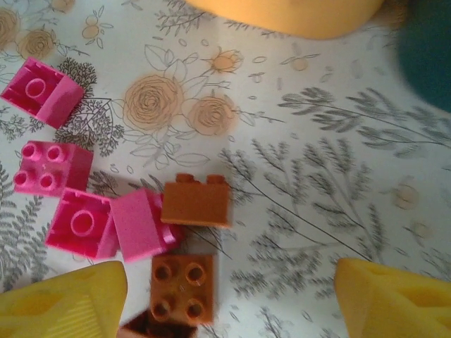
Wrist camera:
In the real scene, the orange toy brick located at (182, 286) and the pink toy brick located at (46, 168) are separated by 102 mm, point to point.
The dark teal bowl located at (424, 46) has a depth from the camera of 132 mm.
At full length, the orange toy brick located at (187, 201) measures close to 31 mm.
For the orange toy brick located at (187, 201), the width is 21 mm.
